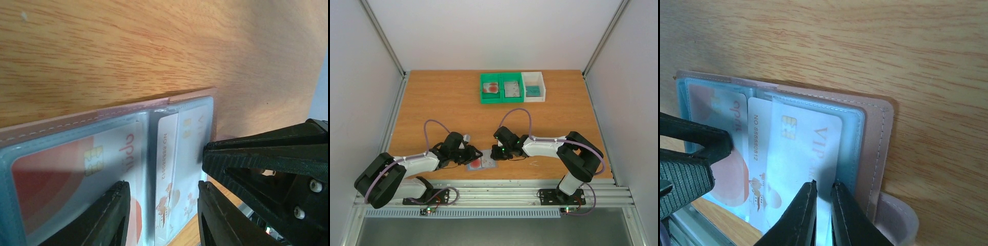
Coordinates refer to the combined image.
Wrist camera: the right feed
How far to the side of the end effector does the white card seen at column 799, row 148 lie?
1.2 centimetres to the left
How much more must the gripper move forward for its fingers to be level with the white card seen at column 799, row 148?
1.2 centimetres
